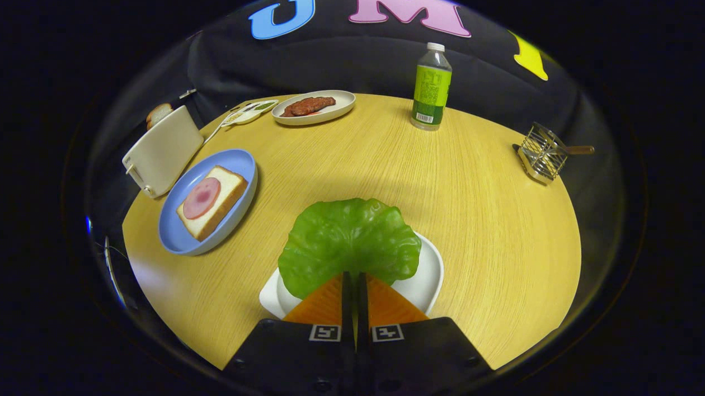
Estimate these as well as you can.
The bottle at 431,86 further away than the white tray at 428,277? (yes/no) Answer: yes
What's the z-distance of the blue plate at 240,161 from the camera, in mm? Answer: 255 mm
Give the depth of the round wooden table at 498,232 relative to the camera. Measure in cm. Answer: 16.6 cm
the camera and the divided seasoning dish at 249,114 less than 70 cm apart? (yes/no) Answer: yes
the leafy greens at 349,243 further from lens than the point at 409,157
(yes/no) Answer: no
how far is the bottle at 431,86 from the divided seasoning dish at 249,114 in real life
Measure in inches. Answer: 18.6 in
